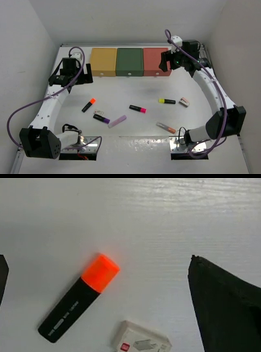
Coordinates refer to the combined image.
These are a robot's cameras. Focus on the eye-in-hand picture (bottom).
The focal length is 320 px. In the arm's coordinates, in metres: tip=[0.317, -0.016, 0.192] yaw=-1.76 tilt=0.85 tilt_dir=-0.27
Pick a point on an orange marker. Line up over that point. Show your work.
Orange marker: at (79, 297)
Spot straight below the gripper: (85, 235)
Gap right in the image ≈ -0.007 m
Gap up in the image ≈ -0.060 m
Image right, in the arm's axes = (cos(yaw), sin(yaw)) = (cos(-1.76), sin(-1.76)) = (-0.188, -0.982)
Image up, in the arm's axes = (-sin(yaw), cos(yaw)) = (0.982, -0.188)
Move = gap right × image right + gap up × image up = -0.007 × (-0.188, -0.982) + (-0.060) × (0.982, -0.188) = (-0.058, 0.018) m
Goal = tip + move = (0.317, -0.016) + (-0.058, 0.018) = (0.259, 0.002) m
Distance to move = √((-0.058)² + 0.018²) = 0.061 m
Lined up to begin with (within 0.02 m)? 0.061 ≥ 0.02, so no
